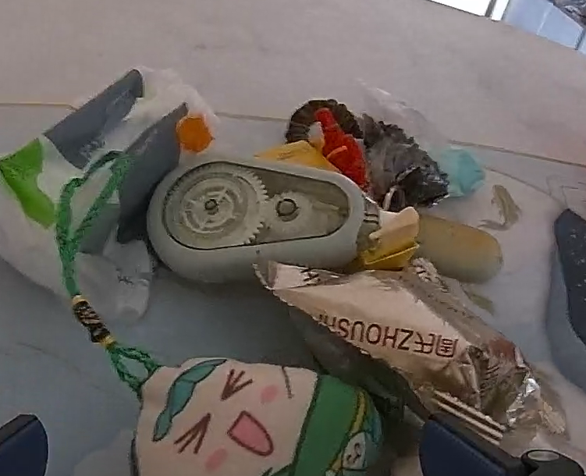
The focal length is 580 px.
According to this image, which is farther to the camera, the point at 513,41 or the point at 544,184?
the point at 513,41

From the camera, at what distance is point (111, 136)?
7.61 inches

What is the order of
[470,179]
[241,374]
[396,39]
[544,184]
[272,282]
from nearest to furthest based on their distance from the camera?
[241,374]
[272,282]
[470,179]
[544,184]
[396,39]

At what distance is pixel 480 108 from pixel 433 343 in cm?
29.4

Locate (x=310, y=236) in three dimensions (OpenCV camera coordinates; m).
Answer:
(0.006, -0.001, 0.196)

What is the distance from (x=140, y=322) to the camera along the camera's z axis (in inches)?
7.58

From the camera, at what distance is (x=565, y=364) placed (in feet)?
0.835

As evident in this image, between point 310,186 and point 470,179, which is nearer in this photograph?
point 310,186

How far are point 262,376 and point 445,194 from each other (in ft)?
0.567

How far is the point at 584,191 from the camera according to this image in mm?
382

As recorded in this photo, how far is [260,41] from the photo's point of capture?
379 millimetres

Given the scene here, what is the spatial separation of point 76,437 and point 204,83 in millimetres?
221

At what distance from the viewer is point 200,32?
0.370 meters

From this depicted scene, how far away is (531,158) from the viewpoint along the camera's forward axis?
38.7 cm

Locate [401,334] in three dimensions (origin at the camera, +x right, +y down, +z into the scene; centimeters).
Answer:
(3.1, 2.7, 16.4)

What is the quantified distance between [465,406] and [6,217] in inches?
6.01

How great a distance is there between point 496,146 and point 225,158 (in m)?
0.236

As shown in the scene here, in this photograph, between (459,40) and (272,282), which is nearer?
(272,282)

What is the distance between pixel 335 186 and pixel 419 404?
8.1cm

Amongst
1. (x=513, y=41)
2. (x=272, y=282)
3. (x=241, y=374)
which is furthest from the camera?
(x=513, y=41)

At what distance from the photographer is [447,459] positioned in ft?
0.378

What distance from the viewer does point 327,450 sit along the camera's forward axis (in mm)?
137

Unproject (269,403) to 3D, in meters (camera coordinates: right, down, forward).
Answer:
(-0.005, 0.040, 0.139)
